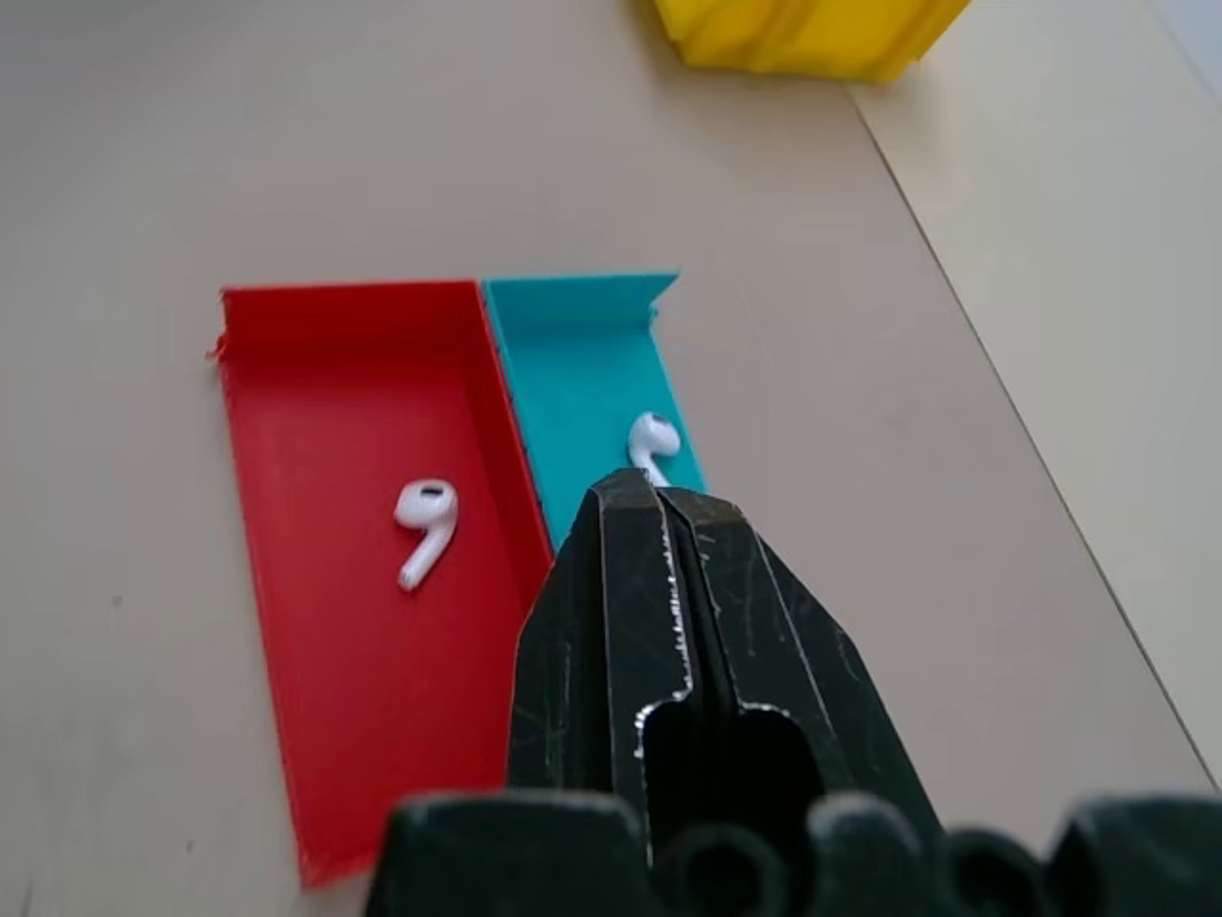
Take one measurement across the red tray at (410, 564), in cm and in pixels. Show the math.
Real size ≈ 7.9 cm
Endpoints: (256, 589), (548, 542)
Size in the image = √((548 - 256)² + (589 - 542)²) = 296 px
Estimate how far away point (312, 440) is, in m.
0.222
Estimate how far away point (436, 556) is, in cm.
21.7
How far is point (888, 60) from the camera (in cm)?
39.3
